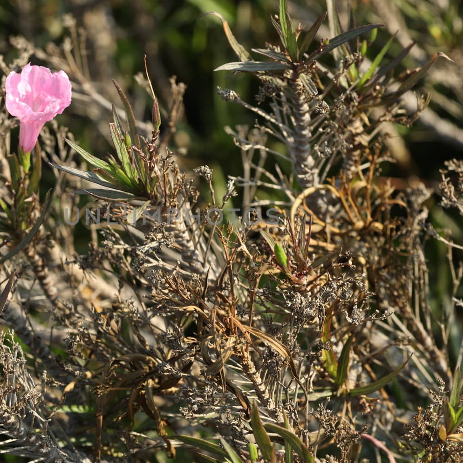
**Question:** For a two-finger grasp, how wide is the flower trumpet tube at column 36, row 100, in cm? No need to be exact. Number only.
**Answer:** 3

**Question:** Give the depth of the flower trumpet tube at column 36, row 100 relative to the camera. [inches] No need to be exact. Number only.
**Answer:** 18

